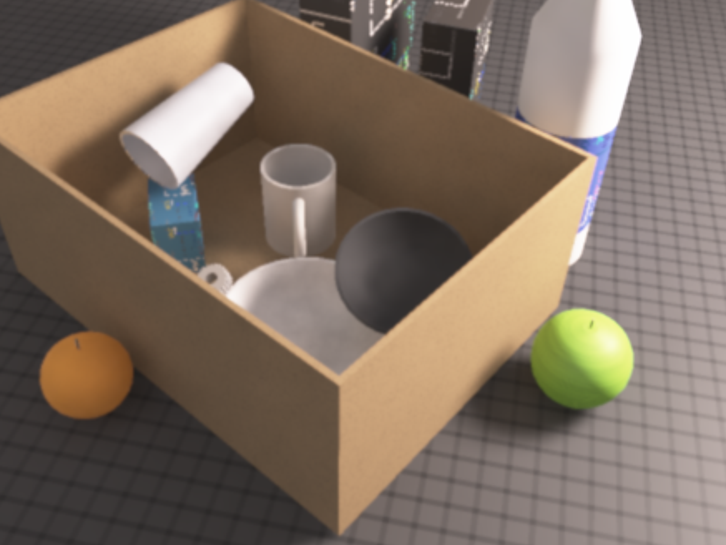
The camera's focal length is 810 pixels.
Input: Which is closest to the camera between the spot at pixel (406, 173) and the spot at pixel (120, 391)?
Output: The spot at pixel (120, 391) is closer to the camera.
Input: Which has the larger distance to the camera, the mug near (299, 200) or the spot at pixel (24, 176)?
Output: That would be the mug near (299, 200).
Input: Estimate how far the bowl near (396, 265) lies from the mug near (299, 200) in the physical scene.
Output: Roughly 0.107 metres.
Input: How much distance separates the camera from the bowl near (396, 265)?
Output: Depth: 0.699 metres.
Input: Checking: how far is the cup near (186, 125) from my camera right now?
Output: Roughly 0.712 metres from the viewpoint.
